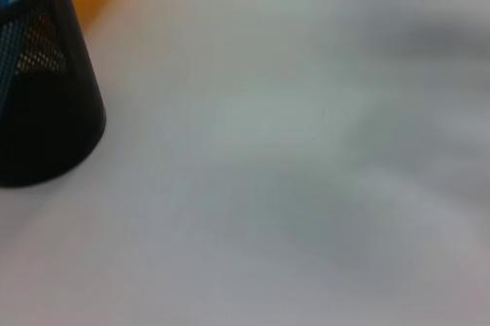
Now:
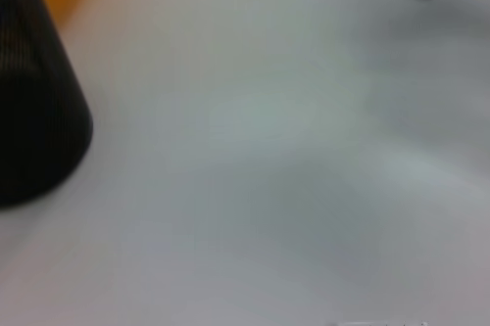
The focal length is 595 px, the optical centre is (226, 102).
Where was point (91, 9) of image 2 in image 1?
[110, 21]
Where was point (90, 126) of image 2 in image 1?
[103, 119]
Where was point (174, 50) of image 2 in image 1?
[184, 60]
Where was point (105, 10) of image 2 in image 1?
[123, 22]
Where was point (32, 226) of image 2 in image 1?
[44, 206]
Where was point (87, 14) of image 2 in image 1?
[106, 25]
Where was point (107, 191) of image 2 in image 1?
[114, 179]
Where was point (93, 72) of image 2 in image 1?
[108, 75]
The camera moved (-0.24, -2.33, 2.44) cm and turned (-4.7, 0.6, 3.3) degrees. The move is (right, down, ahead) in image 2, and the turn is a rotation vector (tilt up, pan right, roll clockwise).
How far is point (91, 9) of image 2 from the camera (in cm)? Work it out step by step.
Same point in image 1: (110, 21)
Lens distortion: small
Corrected for the turn = (110, 21) rotated by (4.7, -0.6, -3.3) degrees = (96, -22)
Disparity in y = -22 - 9 = -31 px
Pixels from centre = -22 - 102 = -124 px
Depth = (focal length * move down - pixels from centre * move ahead) / disparity = (595 * (-2.33) - (-124) * 2.44) / (-31) = (-1386.35 - (-302.56)) / (-31) = -1083.79 / (-31) = 35.0 cm
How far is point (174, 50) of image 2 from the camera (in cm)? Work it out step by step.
Same point in image 1: (184, 60)
Lens distortion: small
Corrected for the turn = (184, 60) rotated by (4.7, -0.6, -3.3) degrees = (174, 13)
Disparity in y = 13 - 50 = -37 px
Pixels from centre = 13 - 102 = -89 px
Depth = (focal length * move down - pixels from centre * move ahead) / disparity = (595 * (-2.33) - (-89) * 2.44) / (-37) = (-1386.35 - (-217.16)) / (-37) = -1169.19 / (-37) = 31.6 cm
